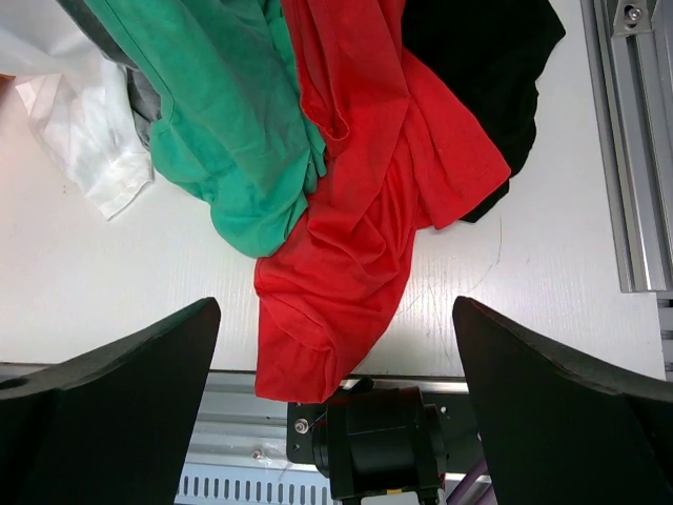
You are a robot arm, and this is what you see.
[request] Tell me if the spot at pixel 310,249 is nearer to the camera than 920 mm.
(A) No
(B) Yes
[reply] B
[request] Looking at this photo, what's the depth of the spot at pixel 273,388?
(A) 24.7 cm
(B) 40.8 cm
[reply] B
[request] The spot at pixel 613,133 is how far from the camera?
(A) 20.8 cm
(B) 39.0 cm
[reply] B
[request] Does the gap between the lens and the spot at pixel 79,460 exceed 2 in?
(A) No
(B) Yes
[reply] B
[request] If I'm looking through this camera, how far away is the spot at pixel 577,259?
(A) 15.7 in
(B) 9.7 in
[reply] A
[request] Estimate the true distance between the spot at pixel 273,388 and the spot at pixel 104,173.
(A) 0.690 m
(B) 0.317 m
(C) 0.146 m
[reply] B
